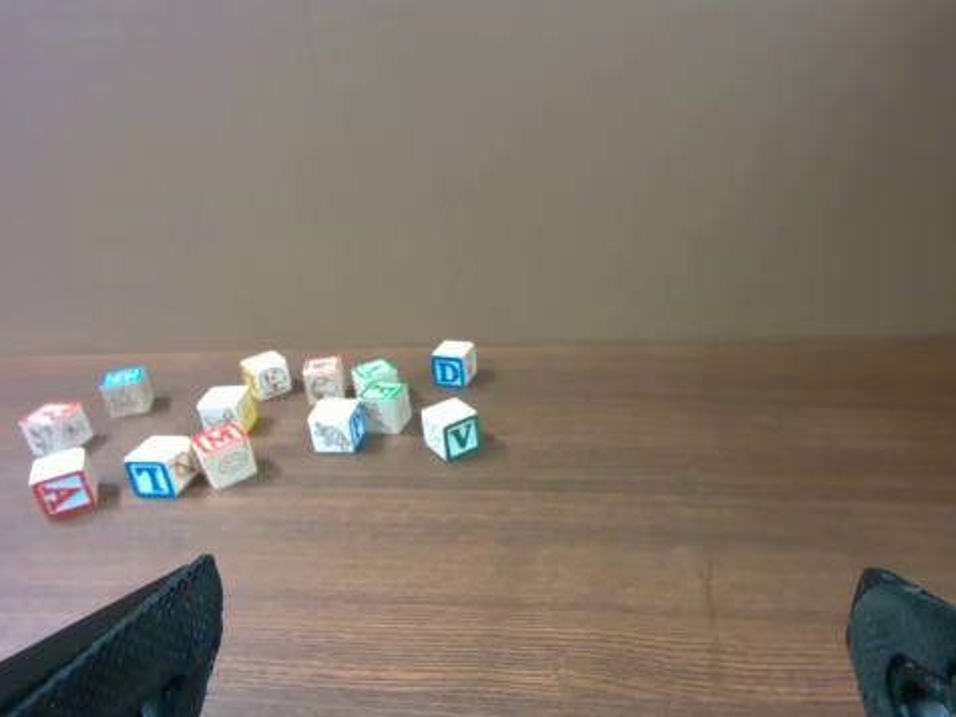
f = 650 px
If the red-and-white block seen at (63,479) were knocked straight sideways toward the farther of the photo's left and right edges, which edge would it head for, left or right?
right
If this image were mirrored left-to-right, would the blue-edged cube seen at (454,368) then be to the right or left of the red-and-white block seen at (63,479)?
left
With the photo rotated by two full turns, is the pale whitish block seen at (57,428) to the left or right of the blue-edged cube seen at (454,368)?
left
If a person has spotted the pale whitish block seen at (57,428), is looking leftward in the picture the right advice for finding the green-faced cube seen at (450,420)?
no
